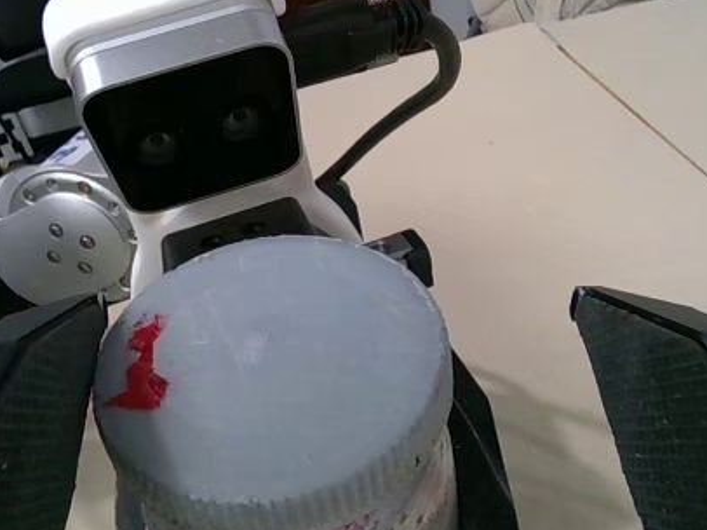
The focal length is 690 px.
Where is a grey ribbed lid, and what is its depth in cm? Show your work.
Location: (274, 379)
Endpoints: (106, 442), (444, 333)
Size in pixels = sqrt((444 - 106)^2 + (442 - 333)^2) = 355 px
Real size ≈ 4.5 cm
Depth = focal length * real size / size in pixels = 690 * 4.5 / 355 = 8.7 cm
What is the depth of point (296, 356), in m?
0.089
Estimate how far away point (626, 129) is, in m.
0.487
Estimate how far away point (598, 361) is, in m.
0.094
